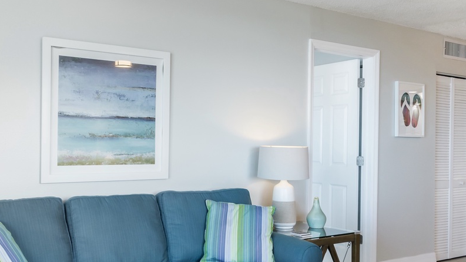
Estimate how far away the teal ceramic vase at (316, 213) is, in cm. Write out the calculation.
Edge pixels: (313, 198), (324, 227)
Actual size ~ 22.5 cm
Apparent size = sqrt((324 - 313)**2 + (227 - 198)**2) = 31 px
Focal length ~ 520 px
Depth = focal length * actual size / apparent size = 520 * 22.5 / 31 = 377.4 cm
